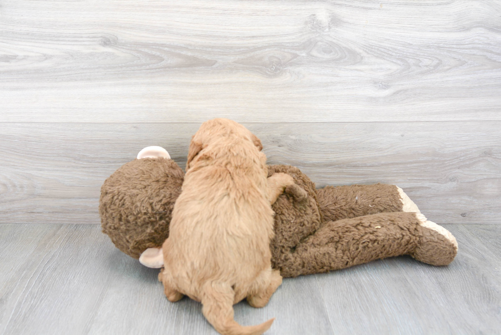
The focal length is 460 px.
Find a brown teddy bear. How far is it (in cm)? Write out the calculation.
Position in the image: (296, 218)
Endpoints: (99, 200), (454, 239)
Span in the image = √((454 - 99)² + (239 - 200)²) = 357 px
Physical span ≈ 58.0 cm
Depth = focal length × physical span / span in the image = 460 × 58.0 / 357 = 74.7 cm
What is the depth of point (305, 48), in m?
0.79
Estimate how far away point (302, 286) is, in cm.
72.6
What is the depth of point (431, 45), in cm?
80.2
